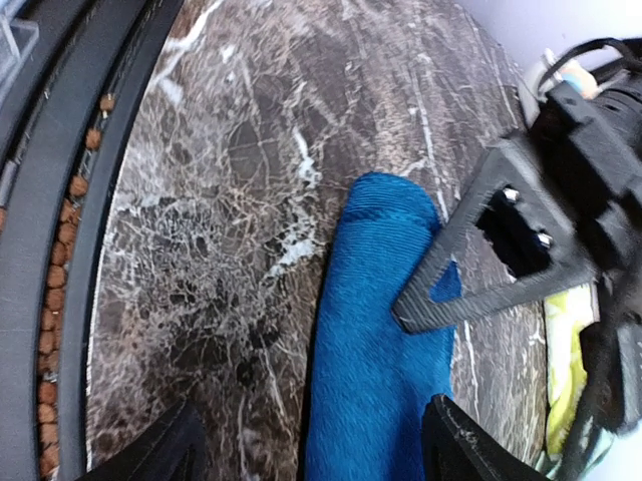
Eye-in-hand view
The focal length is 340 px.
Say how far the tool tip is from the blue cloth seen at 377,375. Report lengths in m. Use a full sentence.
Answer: Right now, the blue cloth seen at 377,375 is 0.033 metres from the gripper tips.
